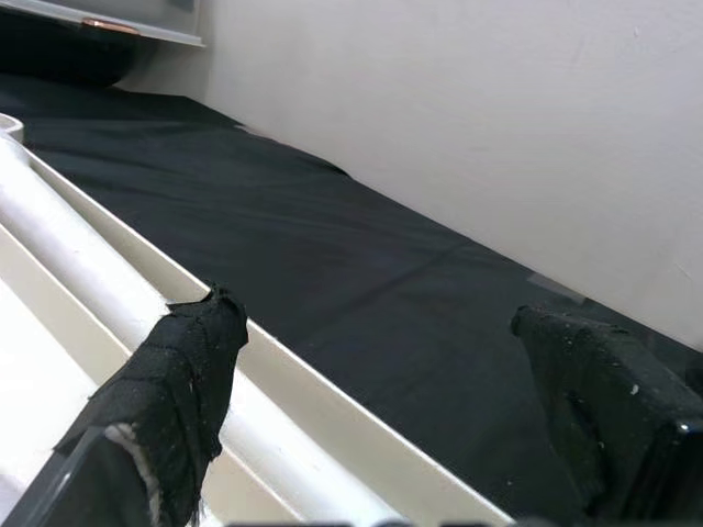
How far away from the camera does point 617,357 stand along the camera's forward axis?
0.238 feet

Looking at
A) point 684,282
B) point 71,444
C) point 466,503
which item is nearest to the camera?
point 71,444

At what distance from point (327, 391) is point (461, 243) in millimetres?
391

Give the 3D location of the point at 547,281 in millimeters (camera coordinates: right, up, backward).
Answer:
(221, -19, -520)

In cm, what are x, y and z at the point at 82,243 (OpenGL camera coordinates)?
(-14.8, 1.2, -23.9)

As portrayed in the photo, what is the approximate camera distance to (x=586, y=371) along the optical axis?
0.253 ft

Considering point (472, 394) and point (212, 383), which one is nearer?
point (212, 383)

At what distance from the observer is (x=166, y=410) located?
0.065 metres

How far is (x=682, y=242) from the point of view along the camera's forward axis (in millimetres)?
451

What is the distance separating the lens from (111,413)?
59 mm

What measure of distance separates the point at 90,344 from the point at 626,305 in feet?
1.664

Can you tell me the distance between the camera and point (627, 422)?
0.067 meters

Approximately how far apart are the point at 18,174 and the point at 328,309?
0.680 feet

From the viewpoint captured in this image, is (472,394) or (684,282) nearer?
(472,394)

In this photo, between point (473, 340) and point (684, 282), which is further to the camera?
point (684, 282)

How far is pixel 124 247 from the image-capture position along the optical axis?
233 mm

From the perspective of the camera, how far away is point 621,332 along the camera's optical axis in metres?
0.080

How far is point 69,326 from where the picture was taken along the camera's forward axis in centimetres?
20.4

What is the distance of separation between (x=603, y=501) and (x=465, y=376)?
0.242 meters

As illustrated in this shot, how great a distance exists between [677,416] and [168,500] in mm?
74

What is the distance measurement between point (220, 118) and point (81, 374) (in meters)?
0.681

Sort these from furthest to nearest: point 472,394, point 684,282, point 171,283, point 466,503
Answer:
1. point 684,282
2. point 472,394
3. point 171,283
4. point 466,503

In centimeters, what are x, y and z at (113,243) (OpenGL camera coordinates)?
(-13.1, 1.2, -23.8)
